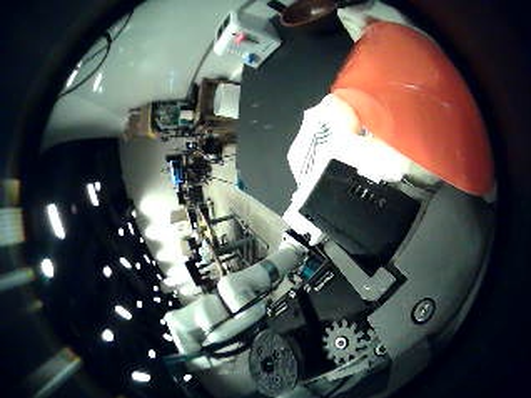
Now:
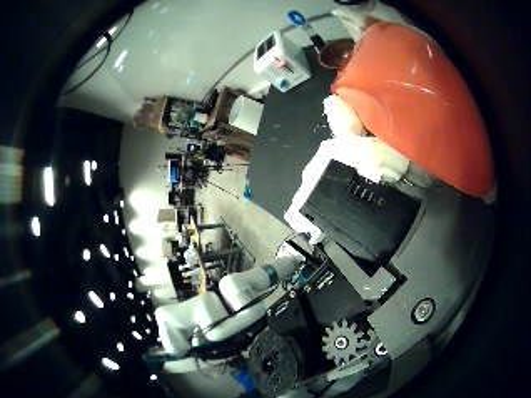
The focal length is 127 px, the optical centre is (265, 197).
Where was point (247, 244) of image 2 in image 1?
[260, 232]
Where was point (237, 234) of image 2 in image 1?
[248, 224]
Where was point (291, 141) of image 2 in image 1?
[272, 120]
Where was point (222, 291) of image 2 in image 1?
[221, 293]
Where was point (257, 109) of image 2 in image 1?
[237, 93]
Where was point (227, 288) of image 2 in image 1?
[225, 290]
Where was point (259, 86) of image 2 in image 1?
[237, 68]
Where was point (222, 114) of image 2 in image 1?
[206, 106]
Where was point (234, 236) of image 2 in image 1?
[245, 226]
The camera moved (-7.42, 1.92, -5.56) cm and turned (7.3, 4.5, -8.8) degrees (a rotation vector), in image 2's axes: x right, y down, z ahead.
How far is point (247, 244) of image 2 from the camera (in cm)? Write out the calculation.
In image 1: (260, 232)
Lens distortion: small
Without the rotation = (260, 232) rotated by (-7.3, -4.5, 8.8) degrees = (243, 248)
Parallax in x = 243 - 247 = -4 px, too small to triangulate
Estimated depth ≈ 202.5 cm
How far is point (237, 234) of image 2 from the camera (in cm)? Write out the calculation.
In image 1: (248, 224)
Lens distortion: small
Without the rotation = (248, 224) rotated by (-7.3, -4.5, 8.8) degrees = (232, 238)
Parallax in x = 232 - 237 = -5 px, too small to triangulate
Estimated depth ≈ 227.2 cm
